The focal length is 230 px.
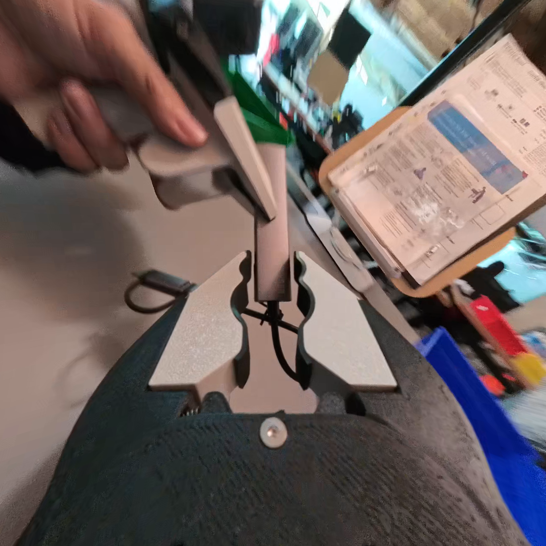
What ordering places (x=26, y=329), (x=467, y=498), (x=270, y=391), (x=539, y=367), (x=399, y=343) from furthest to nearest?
1. (x=539, y=367)
2. (x=270, y=391)
3. (x=26, y=329)
4. (x=399, y=343)
5. (x=467, y=498)

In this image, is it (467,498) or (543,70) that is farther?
(543,70)

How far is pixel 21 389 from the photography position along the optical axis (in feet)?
0.413

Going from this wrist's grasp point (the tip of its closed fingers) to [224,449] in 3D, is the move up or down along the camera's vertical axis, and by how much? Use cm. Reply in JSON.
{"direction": "down", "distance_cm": 5.1}

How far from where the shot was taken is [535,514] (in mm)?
265

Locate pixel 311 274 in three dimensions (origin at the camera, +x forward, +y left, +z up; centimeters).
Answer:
(10.8, -1.8, -0.1)

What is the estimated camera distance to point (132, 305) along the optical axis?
184 millimetres

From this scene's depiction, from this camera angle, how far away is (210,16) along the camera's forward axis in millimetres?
161

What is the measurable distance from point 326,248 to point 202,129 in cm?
44.8

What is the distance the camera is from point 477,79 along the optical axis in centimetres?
44.8

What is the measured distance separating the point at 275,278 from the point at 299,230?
387 mm

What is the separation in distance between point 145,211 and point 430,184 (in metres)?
0.496

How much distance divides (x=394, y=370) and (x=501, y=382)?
6.886 ft

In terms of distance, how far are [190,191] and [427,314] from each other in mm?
2144

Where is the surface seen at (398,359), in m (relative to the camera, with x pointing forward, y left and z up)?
(0.070, -0.038, -0.026)

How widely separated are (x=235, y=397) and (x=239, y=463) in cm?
17.5

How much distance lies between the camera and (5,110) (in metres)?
0.112

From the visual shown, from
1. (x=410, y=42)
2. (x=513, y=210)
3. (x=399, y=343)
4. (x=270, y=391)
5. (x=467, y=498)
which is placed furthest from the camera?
(x=410, y=42)

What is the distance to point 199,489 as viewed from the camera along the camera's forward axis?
0.042 m

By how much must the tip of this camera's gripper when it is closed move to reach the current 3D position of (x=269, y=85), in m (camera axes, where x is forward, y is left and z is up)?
(1.780, 0.030, 1.570)

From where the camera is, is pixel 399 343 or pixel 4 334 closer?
pixel 399 343

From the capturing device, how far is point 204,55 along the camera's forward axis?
0.115 m

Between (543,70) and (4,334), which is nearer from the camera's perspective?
(4,334)

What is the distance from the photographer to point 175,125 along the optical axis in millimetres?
119

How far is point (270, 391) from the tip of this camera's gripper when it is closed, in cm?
15.3

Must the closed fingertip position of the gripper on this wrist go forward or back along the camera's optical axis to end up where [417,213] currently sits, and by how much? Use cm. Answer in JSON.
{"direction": "forward", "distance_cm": 29.3}

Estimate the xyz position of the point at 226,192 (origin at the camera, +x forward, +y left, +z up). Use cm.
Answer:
(15.9, 3.2, 5.6)
